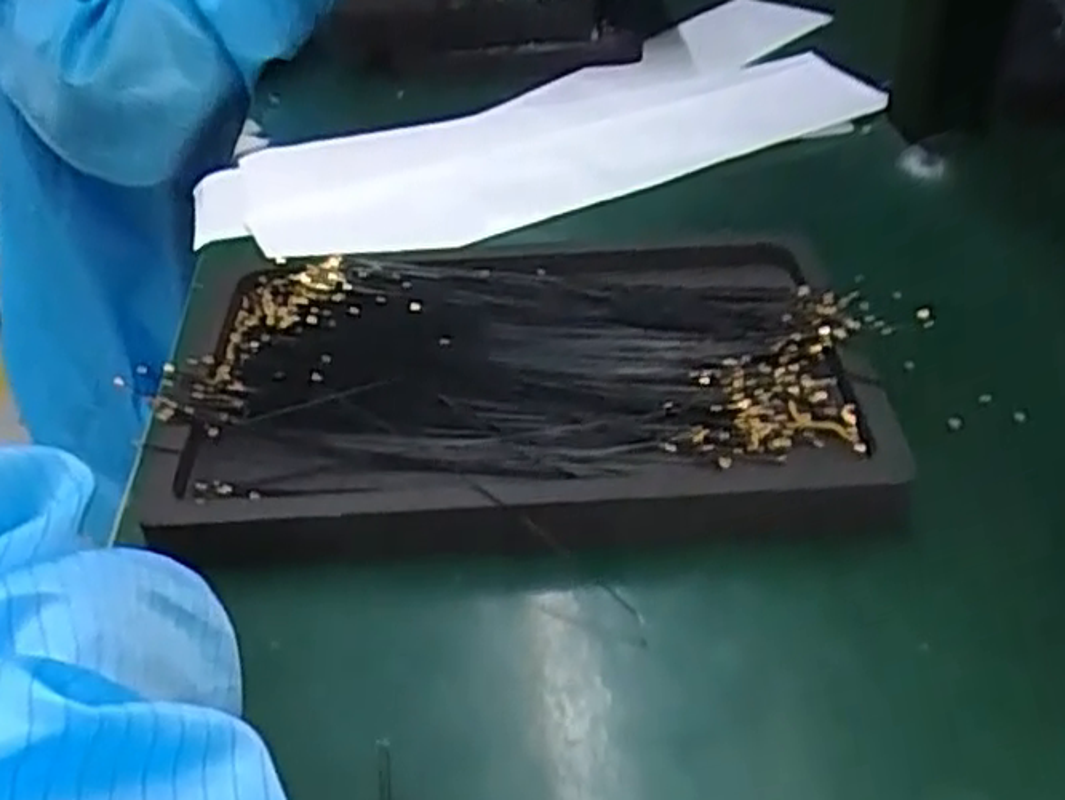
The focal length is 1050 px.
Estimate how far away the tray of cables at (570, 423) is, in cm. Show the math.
Edges: (140, 463), (915, 463)
Actual size ≈ 28.9 cm
Size in the image = 915 − 140 = 775 px
Distance from the camera = focal length × actual size / size in the image = 1050 × 28.9 / 775 = 39.2 cm
